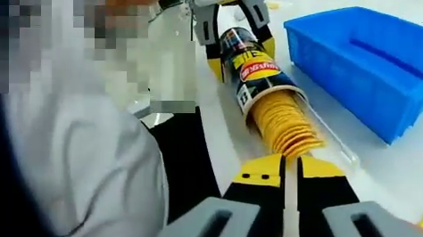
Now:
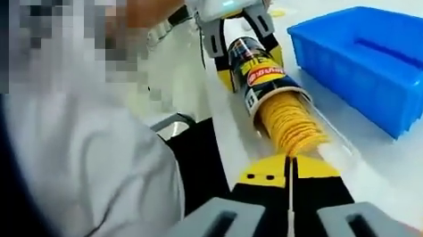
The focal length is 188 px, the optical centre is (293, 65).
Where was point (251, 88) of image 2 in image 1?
[244, 84]
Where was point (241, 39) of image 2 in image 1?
[233, 29]
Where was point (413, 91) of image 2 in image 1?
[411, 98]
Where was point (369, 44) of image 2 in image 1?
[364, 46]
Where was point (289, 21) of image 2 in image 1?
[284, 15]
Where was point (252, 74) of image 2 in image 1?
[246, 69]
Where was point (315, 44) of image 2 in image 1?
[312, 41]
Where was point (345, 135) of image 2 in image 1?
[339, 137]
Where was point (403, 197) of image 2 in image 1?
[396, 202]
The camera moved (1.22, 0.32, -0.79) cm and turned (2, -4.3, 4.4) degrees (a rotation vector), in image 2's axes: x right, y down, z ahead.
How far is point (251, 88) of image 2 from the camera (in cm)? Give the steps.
Match in image 1: (244, 84)
Lens distortion: small
Without the rotation = (244, 84) rotated by (-2, 4.3, -4.4) degrees = (260, 93)
Parallax in x = 260 - 251 = 9 px, too small to triangulate
Depth: about 18.5 cm
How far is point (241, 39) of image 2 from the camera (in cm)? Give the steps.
Match in image 1: (233, 29)
Lens distortion: small
Without the rotation = (233, 29) rotated by (-2, 4.3, -4.4) degrees = (246, 40)
Parallax in x = 246 - 241 = 5 px, too small to triangulate
Depth: about 32.3 cm
